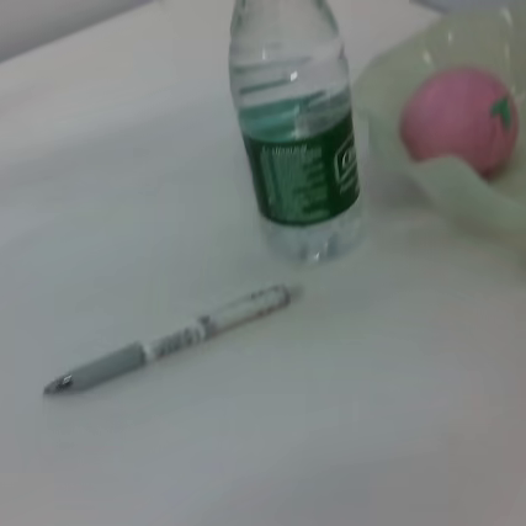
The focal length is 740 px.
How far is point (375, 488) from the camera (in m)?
0.314
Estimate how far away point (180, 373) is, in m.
0.389
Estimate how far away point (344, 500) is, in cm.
31.3
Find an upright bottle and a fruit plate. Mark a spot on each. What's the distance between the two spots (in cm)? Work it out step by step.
Upright bottle: at (297, 150), depth: about 38.2 cm
Fruit plate: at (508, 210), depth: about 36.9 cm
Gap in the image plane: about 10.7 cm
Depth gap = 38.2 - 36.9 = 1.3 cm
Straight-line distance = sqrt(gap in the image plane^2 + depth gap^2) = sqrt(10.7^2 + 1.3^2) = 10.8 cm
